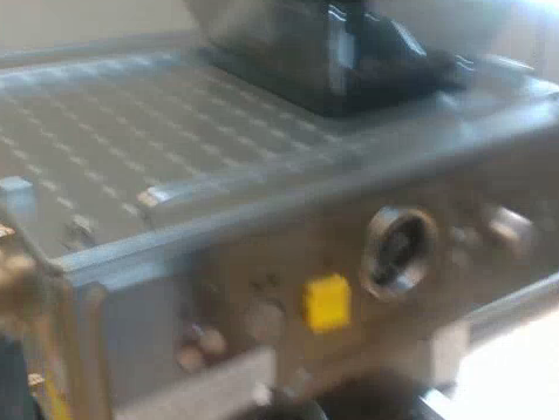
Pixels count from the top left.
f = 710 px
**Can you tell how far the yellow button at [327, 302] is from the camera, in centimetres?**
approximately 29.7 centimetres

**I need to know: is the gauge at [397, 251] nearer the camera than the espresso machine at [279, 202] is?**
no

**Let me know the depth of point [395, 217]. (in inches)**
approximately 12.1 inches

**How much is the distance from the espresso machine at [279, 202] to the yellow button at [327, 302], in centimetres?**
approximately 5.4 centimetres

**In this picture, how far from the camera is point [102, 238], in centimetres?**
approximately 24.2 centimetres

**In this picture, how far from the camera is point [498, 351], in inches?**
approximately 28.0 inches

